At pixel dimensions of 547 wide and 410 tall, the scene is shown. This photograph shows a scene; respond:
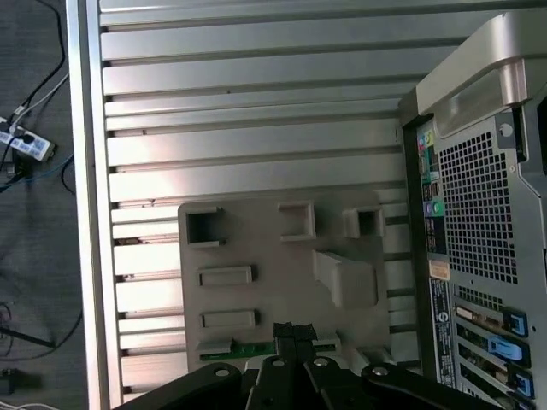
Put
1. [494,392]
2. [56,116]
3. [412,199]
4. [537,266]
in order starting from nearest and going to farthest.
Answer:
[537,266] → [494,392] → [412,199] → [56,116]

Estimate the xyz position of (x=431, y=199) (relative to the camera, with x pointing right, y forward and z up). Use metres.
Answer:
(0.160, 0.339, 0.011)

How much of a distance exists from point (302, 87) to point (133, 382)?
1.217 ft

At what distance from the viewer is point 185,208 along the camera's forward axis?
0.327m

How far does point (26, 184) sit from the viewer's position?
117.5 cm

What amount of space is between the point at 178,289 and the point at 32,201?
1104 mm

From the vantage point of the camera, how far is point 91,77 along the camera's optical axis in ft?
1.216

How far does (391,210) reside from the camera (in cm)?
37.4

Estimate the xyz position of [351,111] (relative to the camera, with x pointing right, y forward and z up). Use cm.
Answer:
(8.9, 37.7, 11.0)

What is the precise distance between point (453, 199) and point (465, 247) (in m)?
0.044

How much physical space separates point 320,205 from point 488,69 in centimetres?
19.1

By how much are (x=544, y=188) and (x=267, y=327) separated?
0.880 feet

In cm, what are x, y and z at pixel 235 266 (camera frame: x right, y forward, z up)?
(-3.9, 35.9, -5.9)

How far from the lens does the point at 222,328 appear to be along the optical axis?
346 millimetres

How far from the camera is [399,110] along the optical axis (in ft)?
1.190

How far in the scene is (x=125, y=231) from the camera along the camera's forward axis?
0.367 meters

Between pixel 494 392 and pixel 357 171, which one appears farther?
pixel 357 171

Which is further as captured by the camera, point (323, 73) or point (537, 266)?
point (323, 73)

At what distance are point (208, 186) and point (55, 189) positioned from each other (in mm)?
1068

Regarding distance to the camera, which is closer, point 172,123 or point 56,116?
point 172,123

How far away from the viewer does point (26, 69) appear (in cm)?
120.1

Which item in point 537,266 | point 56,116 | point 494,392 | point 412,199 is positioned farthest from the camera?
point 56,116

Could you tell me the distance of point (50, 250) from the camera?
117.1 centimetres
